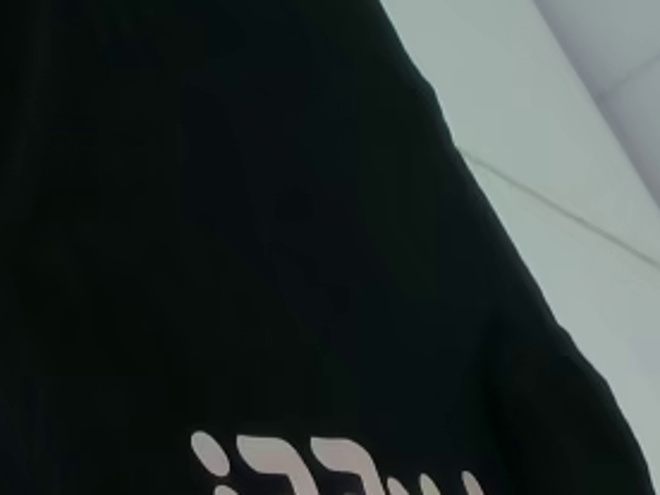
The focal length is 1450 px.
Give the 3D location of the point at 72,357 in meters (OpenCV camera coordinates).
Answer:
(-0.062, 0.027, 0.350)

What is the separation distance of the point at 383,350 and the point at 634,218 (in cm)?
51.8

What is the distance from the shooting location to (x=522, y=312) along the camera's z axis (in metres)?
0.636

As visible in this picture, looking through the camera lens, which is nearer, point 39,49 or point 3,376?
point 3,376

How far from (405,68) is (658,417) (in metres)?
0.221

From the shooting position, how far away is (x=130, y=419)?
0.357 metres

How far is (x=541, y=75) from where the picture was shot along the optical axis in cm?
103.5

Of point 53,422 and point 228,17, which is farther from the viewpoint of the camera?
point 228,17

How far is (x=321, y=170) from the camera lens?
563 millimetres

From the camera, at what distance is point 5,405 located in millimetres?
314

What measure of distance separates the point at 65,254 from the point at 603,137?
760mm

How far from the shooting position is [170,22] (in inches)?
20.56

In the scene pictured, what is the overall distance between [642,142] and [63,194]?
796 millimetres

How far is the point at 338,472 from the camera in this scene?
1.427 feet

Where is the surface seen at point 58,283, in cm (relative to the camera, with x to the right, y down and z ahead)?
(-6.8, 0.9, 36.4)

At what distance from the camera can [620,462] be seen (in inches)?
23.06

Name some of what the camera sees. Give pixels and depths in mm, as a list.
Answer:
- shirt [41,139]: 397 mm

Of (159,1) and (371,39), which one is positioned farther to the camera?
(371,39)
